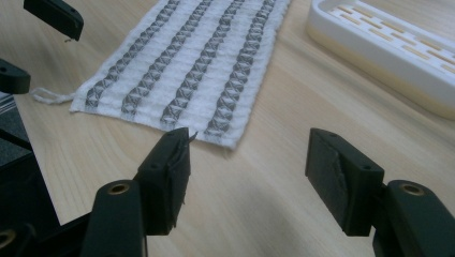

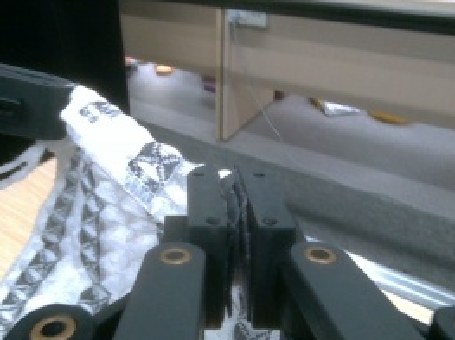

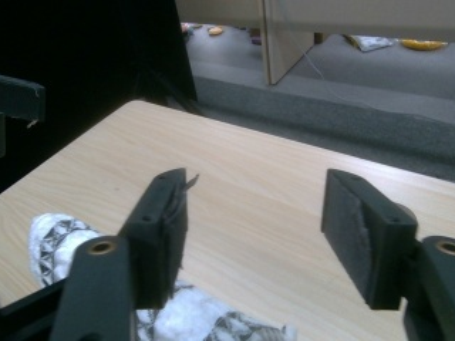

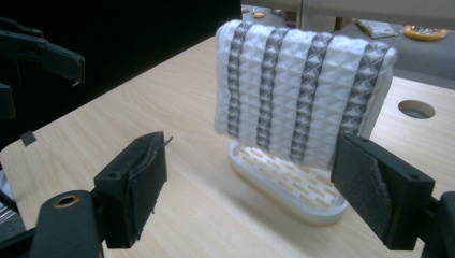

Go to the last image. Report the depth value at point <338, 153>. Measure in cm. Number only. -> 9.5
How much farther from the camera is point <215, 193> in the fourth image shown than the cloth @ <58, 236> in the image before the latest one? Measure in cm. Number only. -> 15.2
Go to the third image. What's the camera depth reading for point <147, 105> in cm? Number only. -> 63.3
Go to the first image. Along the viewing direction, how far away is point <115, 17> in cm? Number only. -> 24.6
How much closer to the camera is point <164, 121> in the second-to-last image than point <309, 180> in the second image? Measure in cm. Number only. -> 105.9
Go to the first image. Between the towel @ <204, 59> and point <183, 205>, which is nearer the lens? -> point <183, 205>
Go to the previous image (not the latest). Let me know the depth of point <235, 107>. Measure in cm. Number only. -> 171.5
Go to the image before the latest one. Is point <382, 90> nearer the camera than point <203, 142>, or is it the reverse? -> point <203, 142>
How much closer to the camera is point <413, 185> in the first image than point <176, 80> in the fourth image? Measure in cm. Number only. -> 47.6
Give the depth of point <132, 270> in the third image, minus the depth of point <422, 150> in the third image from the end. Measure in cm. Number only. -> -179.2
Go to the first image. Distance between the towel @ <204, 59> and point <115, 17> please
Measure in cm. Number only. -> 12.5
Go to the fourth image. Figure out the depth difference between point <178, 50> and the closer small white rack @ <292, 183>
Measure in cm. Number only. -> 115.9
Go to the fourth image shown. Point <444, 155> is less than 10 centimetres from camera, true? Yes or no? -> No.
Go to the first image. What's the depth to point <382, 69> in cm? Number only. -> 17.9
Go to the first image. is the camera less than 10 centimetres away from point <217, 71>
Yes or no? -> No.
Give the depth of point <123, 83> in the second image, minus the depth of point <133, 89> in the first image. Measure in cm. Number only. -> 123.0
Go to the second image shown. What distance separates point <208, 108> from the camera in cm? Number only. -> 217.2
